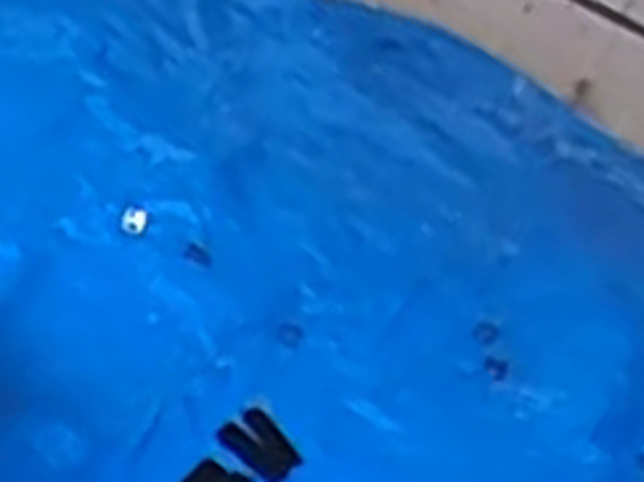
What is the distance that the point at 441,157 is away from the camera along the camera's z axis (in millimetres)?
1453

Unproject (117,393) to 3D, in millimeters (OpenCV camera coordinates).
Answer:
(-142, 106, 1164)

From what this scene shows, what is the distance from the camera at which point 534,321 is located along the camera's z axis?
1306 millimetres

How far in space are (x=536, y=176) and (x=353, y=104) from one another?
167 mm

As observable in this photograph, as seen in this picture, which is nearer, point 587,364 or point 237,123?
point 587,364

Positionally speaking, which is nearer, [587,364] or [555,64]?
[587,364]

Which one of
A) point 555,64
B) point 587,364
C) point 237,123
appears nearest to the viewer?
point 587,364

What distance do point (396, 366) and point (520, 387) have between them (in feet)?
0.302

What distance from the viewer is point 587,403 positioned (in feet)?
4.091

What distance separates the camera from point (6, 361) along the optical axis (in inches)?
45.57

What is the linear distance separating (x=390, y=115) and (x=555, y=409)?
346 mm

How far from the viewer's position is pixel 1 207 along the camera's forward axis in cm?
130.3

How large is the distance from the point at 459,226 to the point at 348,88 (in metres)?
0.170

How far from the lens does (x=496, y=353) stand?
1.278m

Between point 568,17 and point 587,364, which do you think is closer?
point 587,364

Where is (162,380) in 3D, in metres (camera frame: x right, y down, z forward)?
(-0.111, 0.098, 1.179)

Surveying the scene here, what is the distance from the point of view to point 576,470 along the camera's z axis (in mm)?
1191

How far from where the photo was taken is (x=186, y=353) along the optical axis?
1203mm

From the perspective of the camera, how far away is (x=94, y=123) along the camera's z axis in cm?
139.1

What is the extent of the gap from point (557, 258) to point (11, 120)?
459 millimetres

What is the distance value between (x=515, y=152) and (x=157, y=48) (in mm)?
322

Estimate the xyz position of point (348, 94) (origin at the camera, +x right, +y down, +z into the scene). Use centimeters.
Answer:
(2.2, -12.8, 148.7)

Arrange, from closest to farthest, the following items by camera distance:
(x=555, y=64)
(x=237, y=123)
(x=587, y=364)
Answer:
1. (x=587, y=364)
2. (x=237, y=123)
3. (x=555, y=64)
